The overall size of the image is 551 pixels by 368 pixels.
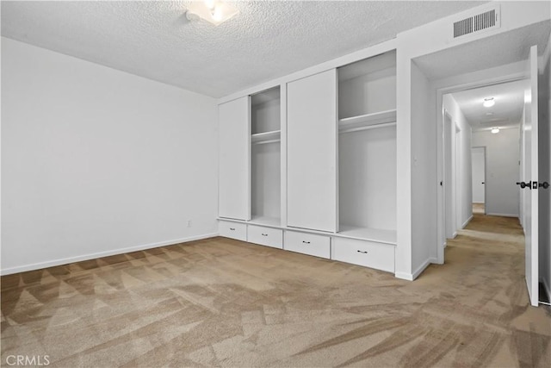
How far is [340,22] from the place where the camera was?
279 centimetres

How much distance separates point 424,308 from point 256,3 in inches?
117

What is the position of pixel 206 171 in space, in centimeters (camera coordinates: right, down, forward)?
(-127, -24, 507)

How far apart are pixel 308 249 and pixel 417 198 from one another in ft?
5.11

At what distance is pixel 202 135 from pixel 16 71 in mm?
2500

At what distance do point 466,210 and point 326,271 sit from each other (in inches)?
219

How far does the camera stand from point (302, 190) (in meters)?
3.92

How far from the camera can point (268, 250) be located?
4148mm

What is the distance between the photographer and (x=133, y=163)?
412 centimetres

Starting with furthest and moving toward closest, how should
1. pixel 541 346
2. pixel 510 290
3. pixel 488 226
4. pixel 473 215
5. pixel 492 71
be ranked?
pixel 473 215 → pixel 488 226 → pixel 492 71 → pixel 510 290 → pixel 541 346

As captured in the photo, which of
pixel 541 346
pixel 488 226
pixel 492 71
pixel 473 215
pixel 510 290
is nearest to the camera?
pixel 541 346

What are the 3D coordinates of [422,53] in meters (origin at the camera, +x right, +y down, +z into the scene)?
(1.50, -1.33, 2.82)

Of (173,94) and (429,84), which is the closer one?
(429,84)

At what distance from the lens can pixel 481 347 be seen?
5.58 ft

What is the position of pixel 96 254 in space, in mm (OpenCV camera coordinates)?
(-2408, 951, 3727)

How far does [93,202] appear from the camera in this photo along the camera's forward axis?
3.72 meters

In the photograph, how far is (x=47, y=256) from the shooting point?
335 centimetres

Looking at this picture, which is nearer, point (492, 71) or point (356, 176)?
point (492, 71)

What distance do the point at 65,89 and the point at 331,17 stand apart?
10.9 ft

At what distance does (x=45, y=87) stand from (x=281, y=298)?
3.69 m

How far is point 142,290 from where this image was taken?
263cm

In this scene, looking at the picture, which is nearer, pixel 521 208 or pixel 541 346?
pixel 541 346

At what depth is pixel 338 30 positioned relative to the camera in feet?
9.58
